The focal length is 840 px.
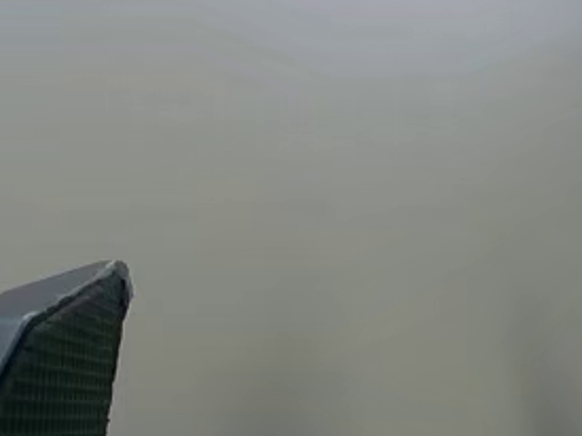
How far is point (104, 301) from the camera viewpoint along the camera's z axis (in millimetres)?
95

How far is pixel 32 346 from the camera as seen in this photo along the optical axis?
0.074m

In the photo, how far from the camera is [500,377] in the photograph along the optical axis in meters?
0.141

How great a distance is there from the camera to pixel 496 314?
152 millimetres
